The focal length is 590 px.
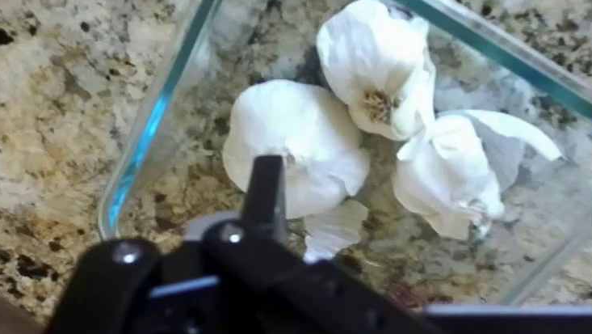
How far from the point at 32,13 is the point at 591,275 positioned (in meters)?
0.296

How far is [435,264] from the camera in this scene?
0.307 meters

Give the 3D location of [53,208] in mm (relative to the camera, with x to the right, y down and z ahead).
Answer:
(-129, 22, 330)

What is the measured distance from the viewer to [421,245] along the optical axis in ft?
0.987

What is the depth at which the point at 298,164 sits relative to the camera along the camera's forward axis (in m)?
0.244

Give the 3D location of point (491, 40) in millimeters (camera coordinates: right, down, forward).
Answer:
(61, -39, 178)

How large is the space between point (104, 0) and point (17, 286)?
0.197 meters

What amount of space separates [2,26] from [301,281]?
23.8cm

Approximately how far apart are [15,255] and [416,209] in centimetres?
24.1

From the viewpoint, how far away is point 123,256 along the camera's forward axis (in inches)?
4.28

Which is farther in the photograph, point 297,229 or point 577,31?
point 297,229

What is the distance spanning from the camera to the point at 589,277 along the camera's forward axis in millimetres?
298

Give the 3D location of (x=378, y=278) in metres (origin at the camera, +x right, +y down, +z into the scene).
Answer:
(0.044, 0.059, 0.317)

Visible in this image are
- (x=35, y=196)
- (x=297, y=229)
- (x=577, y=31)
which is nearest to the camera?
(x=577, y=31)

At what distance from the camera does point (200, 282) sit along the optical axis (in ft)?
0.377

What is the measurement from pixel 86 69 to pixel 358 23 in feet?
0.458

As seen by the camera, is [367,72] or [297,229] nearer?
[367,72]

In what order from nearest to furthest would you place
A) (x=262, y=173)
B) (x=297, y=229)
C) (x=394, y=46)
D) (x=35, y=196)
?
(x=262, y=173) → (x=394, y=46) → (x=297, y=229) → (x=35, y=196)

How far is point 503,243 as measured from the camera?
29.6cm

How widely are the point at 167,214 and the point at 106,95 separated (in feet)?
0.236

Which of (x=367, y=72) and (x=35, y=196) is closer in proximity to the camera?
(x=367, y=72)

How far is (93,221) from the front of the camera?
33.1 centimetres

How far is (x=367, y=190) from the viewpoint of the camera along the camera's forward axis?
287 millimetres
